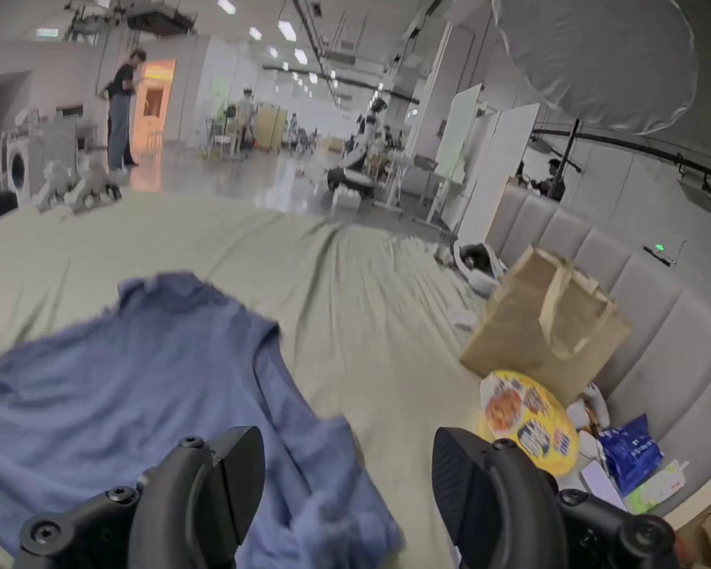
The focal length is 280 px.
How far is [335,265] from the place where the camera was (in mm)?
697

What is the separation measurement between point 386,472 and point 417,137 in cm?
603.8

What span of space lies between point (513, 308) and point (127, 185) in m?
3.921

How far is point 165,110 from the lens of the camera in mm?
5024

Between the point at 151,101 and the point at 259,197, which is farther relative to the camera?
the point at 151,101

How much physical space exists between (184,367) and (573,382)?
23.50 inches

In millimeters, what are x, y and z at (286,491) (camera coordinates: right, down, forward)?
(-68, 204, 223)

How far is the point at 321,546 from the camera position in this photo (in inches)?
6.78

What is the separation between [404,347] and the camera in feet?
1.599

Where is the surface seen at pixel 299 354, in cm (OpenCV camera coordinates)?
(-8.3, 10.2, 40.3)

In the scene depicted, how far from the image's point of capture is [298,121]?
605.0 centimetres

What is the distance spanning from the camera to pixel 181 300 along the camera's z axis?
407mm

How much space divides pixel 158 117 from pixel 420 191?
21.194 feet

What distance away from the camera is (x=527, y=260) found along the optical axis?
14.43 inches

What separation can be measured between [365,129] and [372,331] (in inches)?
156.64

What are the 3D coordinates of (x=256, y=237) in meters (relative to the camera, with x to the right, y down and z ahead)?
(-0.268, -0.132, 0.730)

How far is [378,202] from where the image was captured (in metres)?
4.116

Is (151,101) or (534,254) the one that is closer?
(534,254)

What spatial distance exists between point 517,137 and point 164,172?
451.4cm

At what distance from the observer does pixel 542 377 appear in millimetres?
394

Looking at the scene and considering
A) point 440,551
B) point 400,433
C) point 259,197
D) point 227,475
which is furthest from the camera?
point 259,197

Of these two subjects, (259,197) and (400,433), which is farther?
(259,197)

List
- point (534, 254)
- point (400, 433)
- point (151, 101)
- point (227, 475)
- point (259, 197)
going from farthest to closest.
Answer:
point (151, 101), point (259, 197), point (534, 254), point (400, 433), point (227, 475)
